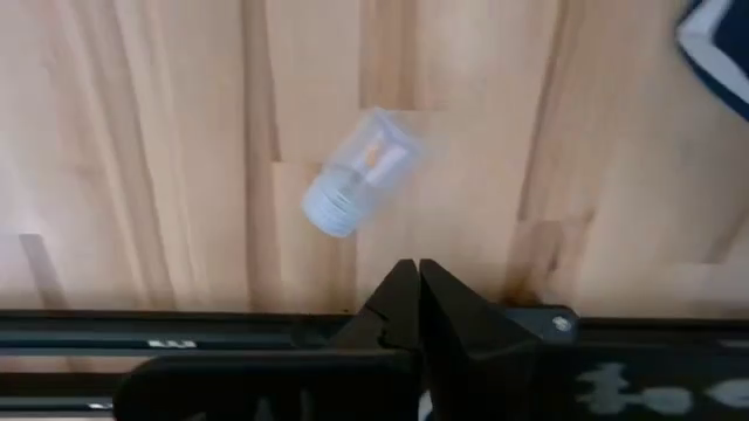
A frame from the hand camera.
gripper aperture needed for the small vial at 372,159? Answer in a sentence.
To fit around the small vial at 372,159, the fingers should spread 3.6cm.
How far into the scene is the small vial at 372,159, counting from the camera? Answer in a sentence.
Looking through the camera, the small vial at 372,159 is about 20.3cm away.
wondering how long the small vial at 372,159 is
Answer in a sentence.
Judging from the image, the small vial at 372,159 is about 7.2cm long.
